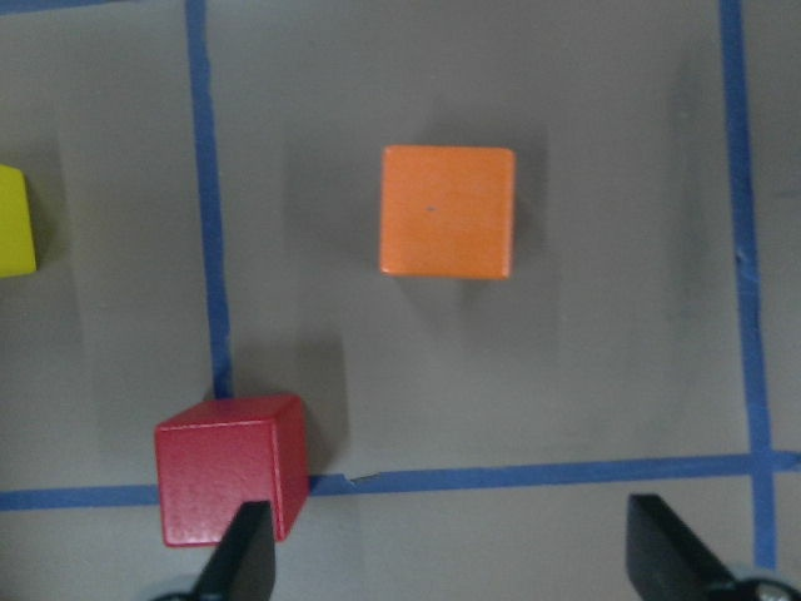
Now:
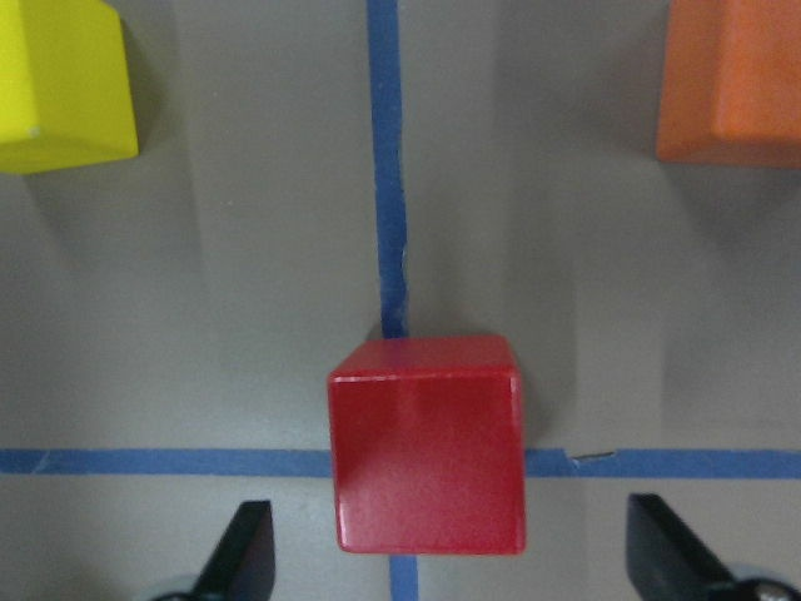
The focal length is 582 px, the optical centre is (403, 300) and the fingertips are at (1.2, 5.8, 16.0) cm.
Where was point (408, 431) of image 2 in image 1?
[209, 463]
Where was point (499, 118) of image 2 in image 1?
[288, 246]
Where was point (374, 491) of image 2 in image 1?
[187, 504]
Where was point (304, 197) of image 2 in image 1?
[157, 300]
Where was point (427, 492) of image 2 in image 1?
[223, 503]
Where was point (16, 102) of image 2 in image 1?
out of view
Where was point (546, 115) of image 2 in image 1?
[318, 245]
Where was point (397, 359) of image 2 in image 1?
[209, 413]
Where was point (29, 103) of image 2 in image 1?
out of view
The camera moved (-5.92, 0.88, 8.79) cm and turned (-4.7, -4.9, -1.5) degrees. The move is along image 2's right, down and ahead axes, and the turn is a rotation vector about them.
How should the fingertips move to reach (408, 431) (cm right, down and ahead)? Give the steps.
Same point in image 1: (209, 463)
Lens distortion: small
With the camera's turn undone = (209, 463) rotated by (4.7, 4.9, 1.5) degrees = (263, 405)
Parallax in x = 263 - 408 = -145 px
Pixels from centre = 263 - 403 = -140 px
Depth = (focal length · move right - pixels from centre · move ahead) / parallax = (582 · (-5.92) - (-140) · 8.79) / (-145) = (-3445.44 - (-1230.6)) / (-145) = -2214.84 / (-145) = 15.3 cm
Right of the camera = (x - centre x) · depth / focal length = (408 - 403) · 15.3 / 582 = 0.1 cm
Down from the camera = (y - centre y) · depth / focal length = (431 - 300) · 15.3 / 582 = 3.4 cm
Offset = (right, down, depth) - fingertips = (0.1, 3.4, 15.3) - (1.2, 5.8, 16.0) = (-1.1, -2.4, -0.7) cm
Is that point where the fingertips would close? no
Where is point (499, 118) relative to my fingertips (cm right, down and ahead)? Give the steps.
Same point in image 1: (288, 246)
Lens distortion: small
With the camera's turn undone = (288, 246) rotated by (4.7, 4.9, 1.5) degrees = (340, 196)
Parallax in x = 340 - 499 = -159 px
Pixels from centre = 340 - 403 = -63 px
Depth = (focal length · move right - pixels from centre · move ahead) / parallax = (582 · (-5.92) - (-63) · 8.79) / (-159) = (-3445.44 - (-553.77)) / (-159) = -2891.67 / (-159) = 18.2 cm
Right of the camera = (x - centre x) · depth / focal length = (499 - 403) · 18.2 / 582 = 3.0 cm
Down from the camera = (y - centre y) · depth / focal length = (118 - 300) · 18.2 / 582 = -5.7 cm
Offset = (right, down, depth) - fingertips = (3.0, -5.7, 18.2) - (1.2, 5.8, 16.0) = (1.8, -11.5, 2.2) cm
Is that point where the fingertips would close? no
